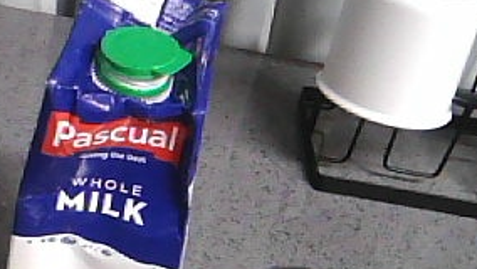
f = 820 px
Input: For the green cap at (141, 59), the stationary target, which direction must the cup be moved horizontally in the image?
(a) left
(b) right
Output: (a) left
Input: Is the green cap at (141, 59) narrower than a width of 0.6 inches?
(a) No
(b) Yes
Output: (a) No
Input: When the cup is moved over to the green cap at (141, 59), does it end up farther from the camera or closer to it?
(a) closer
(b) farther
Output: (a) closer
